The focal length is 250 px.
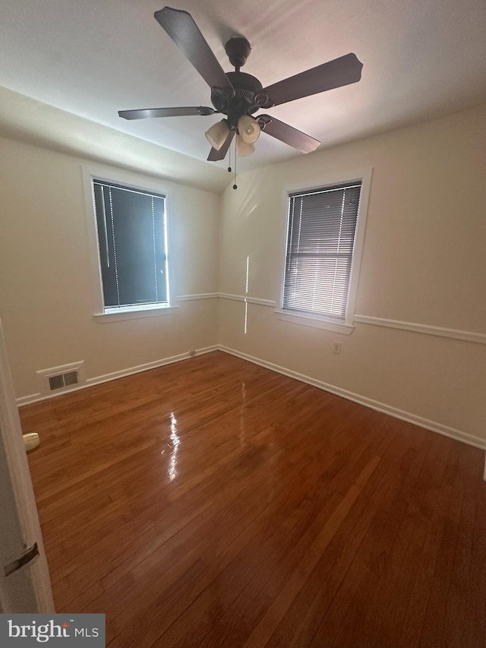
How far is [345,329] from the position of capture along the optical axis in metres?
2.67

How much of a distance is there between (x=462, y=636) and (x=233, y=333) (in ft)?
10.8

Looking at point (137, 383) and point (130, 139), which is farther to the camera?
point (137, 383)

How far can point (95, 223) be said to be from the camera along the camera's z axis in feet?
8.68

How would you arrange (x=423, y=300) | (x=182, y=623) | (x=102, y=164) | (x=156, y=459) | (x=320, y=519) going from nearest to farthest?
(x=182, y=623) < (x=320, y=519) < (x=156, y=459) < (x=423, y=300) < (x=102, y=164)

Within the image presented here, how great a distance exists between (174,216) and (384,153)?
2421mm

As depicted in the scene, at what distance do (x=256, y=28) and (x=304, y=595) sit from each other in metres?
2.74

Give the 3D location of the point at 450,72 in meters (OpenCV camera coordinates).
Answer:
(1.28, -1.54, 1.53)

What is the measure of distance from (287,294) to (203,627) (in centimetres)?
279

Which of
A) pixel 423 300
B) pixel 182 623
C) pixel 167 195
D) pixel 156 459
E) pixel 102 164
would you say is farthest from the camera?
pixel 167 195

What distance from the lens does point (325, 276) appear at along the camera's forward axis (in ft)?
9.17

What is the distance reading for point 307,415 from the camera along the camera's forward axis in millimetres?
2418

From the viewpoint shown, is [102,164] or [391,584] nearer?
[391,584]

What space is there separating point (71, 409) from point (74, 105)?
2.57 meters

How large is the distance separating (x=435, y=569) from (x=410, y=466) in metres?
0.72

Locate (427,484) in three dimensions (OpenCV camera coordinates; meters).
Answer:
(1.25, 1.09, 1.69)

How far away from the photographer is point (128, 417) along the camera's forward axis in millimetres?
2309

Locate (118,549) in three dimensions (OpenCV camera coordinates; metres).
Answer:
(-0.63, 1.13, 1.25)

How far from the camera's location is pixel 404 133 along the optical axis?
2119mm

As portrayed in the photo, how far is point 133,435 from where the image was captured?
81.4 inches

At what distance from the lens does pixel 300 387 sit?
297 centimetres

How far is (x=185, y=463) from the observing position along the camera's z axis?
5.90 feet

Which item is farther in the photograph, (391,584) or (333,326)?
(333,326)
